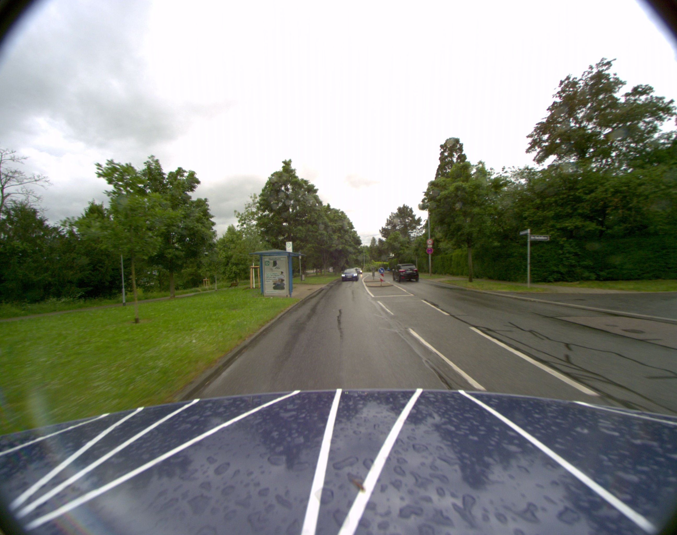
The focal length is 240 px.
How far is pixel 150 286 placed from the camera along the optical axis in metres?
28.2

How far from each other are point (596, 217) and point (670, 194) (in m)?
2.83

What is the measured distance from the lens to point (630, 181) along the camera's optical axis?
37.6 ft

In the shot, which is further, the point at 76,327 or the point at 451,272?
the point at 451,272

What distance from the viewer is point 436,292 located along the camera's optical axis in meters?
13.4

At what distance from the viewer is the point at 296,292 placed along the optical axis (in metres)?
15.5

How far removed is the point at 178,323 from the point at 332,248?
3154 cm

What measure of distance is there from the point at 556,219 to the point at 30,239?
35186mm

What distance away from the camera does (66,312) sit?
1595 centimetres

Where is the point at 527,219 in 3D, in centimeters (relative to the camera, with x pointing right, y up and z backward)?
(1123, 301, -1424)

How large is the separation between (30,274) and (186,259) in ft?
31.6

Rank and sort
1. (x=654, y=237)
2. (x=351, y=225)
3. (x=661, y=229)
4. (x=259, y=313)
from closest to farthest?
(x=259, y=313)
(x=661, y=229)
(x=654, y=237)
(x=351, y=225)

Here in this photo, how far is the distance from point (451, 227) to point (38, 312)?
27.5m

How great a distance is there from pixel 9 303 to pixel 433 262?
126 feet

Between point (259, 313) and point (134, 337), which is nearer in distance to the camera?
point (134, 337)

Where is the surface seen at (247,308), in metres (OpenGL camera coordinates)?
(-3.64, -1.49, -9.35)

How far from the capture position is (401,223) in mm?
44656

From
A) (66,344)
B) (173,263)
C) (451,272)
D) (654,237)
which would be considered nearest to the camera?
(66,344)

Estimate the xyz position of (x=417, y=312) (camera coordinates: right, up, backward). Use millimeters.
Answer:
(2661, -1448, -8146)

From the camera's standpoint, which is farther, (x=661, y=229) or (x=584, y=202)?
(x=584, y=202)

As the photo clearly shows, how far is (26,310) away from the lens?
1504 cm

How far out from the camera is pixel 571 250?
1252 centimetres

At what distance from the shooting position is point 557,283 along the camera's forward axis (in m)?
13.2
